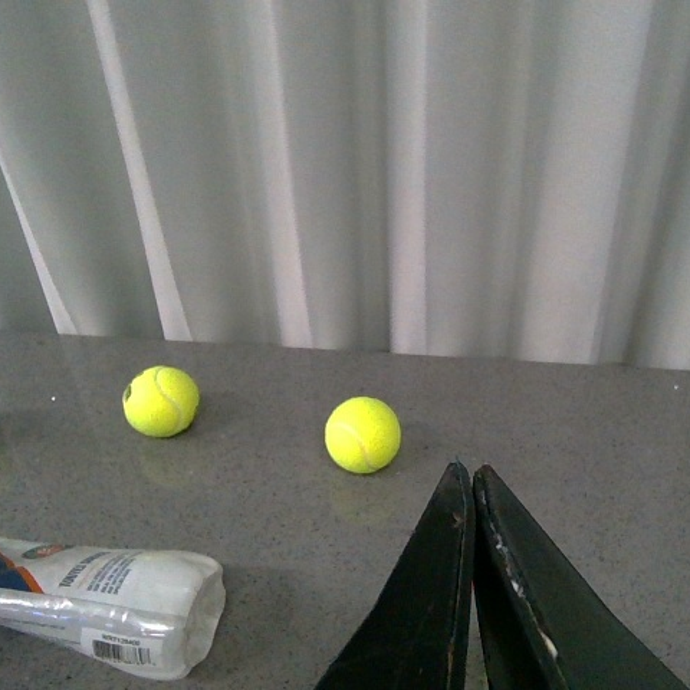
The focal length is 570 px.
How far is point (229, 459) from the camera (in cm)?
54.1
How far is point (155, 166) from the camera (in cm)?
61.7
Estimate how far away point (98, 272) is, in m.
0.733
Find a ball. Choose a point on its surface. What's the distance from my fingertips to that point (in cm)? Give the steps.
Where the fingertips would meet: at (455, 480), depth: about 10.0 cm
Ball: at (362, 427), depth: about 49.8 cm
Ahead = object depth - fingertip depth = 49.8 - 10.0 = 39.8 cm
Right of the fingertips: about -4.9 cm
Down from the fingertips: about 4.3 cm
Total distance = sqrt(ahead^2 + right^2 + down^2) = sqrt(39.8^2 + (-4.9)^2 + 4.3^2) = 40.3 cm
